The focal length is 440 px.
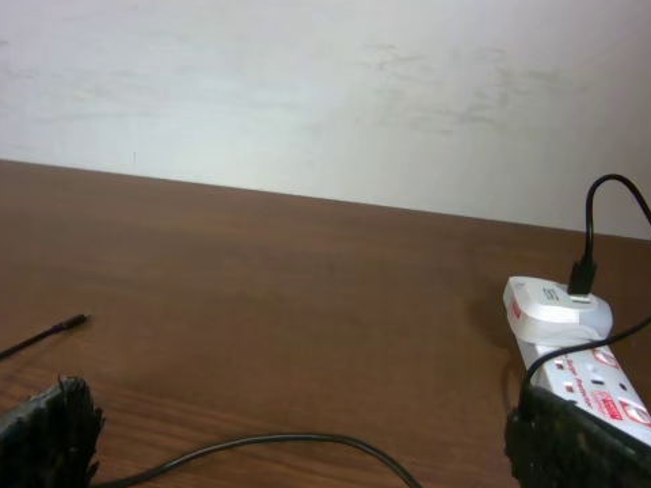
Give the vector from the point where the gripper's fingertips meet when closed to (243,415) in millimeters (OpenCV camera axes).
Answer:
(-52, 83, 204)

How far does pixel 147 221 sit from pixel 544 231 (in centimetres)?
52.4

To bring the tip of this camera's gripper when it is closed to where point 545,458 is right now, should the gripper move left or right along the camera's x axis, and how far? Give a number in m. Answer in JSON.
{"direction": "right", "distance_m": 0.046}

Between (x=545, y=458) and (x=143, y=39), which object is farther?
(x=143, y=39)

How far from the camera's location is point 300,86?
571mm

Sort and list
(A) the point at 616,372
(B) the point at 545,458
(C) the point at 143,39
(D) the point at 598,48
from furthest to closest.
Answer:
(C) the point at 143,39
(D) the point at 598,48
(A) the point at 616,372
(B) the point at 545,458

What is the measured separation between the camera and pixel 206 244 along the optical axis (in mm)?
498

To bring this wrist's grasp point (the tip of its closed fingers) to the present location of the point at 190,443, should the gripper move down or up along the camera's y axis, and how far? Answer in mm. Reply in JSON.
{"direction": "down", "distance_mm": 93}

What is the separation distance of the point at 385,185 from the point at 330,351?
1.048ft

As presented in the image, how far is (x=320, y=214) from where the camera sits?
1.947ft

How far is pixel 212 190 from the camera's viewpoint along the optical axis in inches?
24.87

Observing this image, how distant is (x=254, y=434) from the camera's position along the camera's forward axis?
28.7 cm

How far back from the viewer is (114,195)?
0.590 metres

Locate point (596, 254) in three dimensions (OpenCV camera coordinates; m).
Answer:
(0.339, 0.013, 0.564)

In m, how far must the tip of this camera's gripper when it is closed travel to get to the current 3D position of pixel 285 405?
0.230

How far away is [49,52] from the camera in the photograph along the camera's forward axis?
1.926 feet

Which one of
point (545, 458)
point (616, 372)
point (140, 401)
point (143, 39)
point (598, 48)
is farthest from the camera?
point (143, 39)

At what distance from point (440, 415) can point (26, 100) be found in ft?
2.270

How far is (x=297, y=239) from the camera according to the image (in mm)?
527

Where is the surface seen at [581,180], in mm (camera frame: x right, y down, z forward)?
(334, -83, 586)

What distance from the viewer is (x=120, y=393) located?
0.997 ft

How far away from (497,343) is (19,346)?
15.50 inches

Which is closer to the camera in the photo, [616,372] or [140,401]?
[140,401]

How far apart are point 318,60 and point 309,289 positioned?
0.986 ft

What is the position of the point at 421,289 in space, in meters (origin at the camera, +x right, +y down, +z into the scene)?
(0.098, 0.047, 0.458)

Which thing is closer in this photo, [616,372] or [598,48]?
[616,372]

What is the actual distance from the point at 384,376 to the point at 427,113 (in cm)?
36.2
